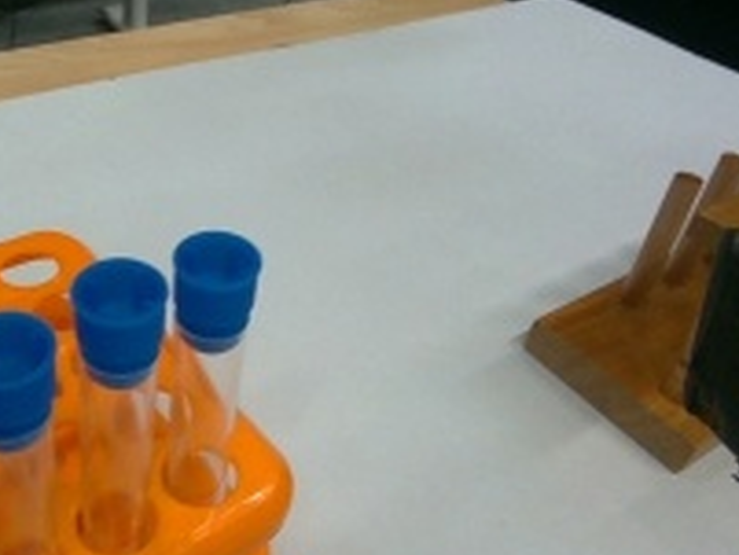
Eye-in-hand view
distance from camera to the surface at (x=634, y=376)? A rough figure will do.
30 centimeters
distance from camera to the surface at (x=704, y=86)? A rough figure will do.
57 centimeters
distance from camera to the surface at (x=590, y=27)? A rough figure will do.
63 centimeters
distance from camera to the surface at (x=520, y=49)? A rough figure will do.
57 centimeters
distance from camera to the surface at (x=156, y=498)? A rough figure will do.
18 centimeters
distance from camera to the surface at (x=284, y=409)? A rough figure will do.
27 centimeters
